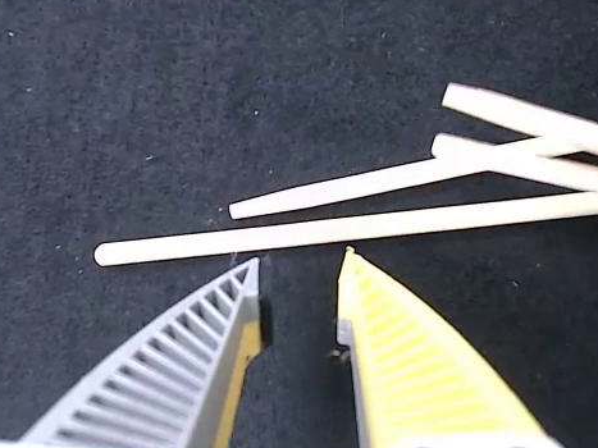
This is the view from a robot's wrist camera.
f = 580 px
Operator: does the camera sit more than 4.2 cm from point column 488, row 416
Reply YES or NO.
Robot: YES.
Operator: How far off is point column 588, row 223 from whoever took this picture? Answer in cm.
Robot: 14.2 cm.
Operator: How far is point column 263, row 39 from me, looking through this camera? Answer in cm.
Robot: 15.9 cm.
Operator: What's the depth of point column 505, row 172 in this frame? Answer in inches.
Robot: 5.3 in.
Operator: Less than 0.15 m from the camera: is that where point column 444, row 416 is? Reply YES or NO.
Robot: YES.
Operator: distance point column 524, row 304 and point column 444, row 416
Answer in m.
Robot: 0.068 m.
